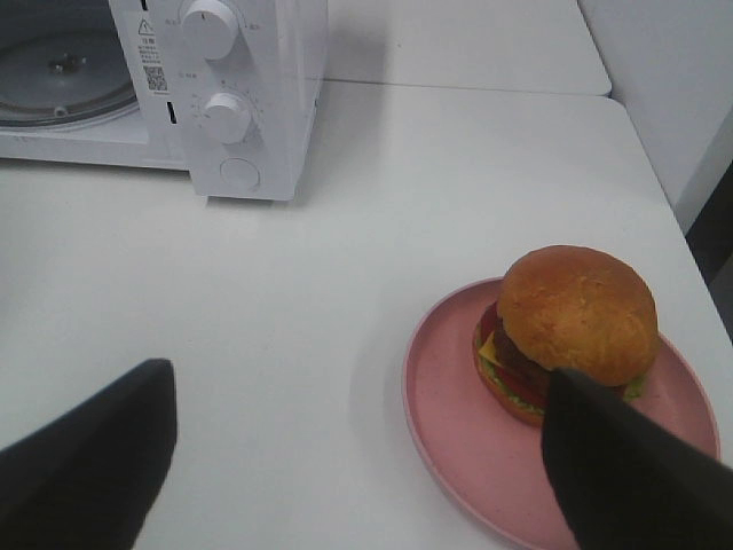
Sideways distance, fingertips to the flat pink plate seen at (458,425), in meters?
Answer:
right 0.066m
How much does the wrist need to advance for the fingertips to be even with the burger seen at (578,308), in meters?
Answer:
0.204m
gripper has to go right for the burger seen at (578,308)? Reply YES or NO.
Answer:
YES
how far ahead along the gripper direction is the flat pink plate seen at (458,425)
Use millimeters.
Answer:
216mm
